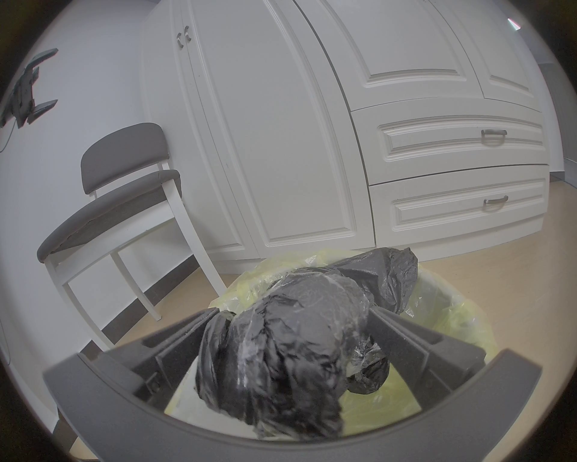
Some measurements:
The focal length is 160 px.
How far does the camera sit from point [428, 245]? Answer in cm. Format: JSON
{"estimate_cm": 35.7}

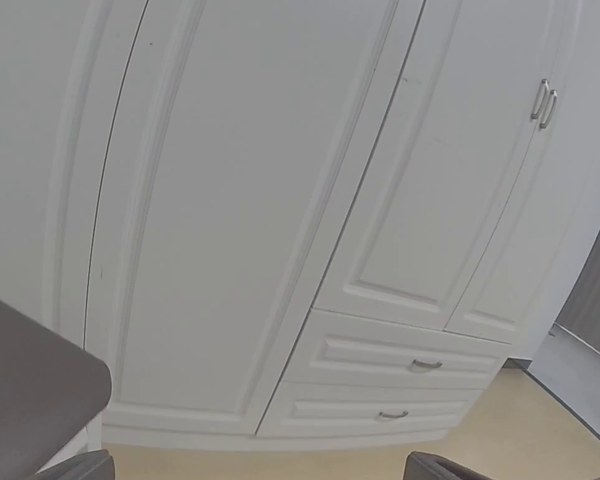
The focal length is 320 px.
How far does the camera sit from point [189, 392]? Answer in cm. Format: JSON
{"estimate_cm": 57.7}

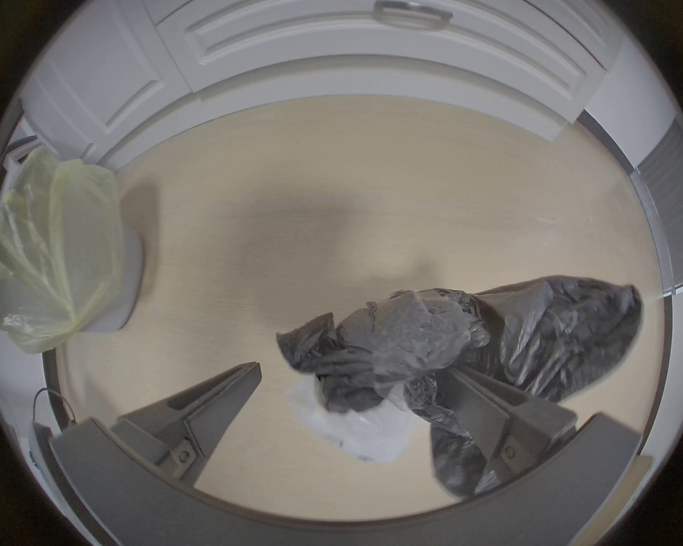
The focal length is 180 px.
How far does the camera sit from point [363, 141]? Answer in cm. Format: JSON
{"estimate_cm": 22.1}

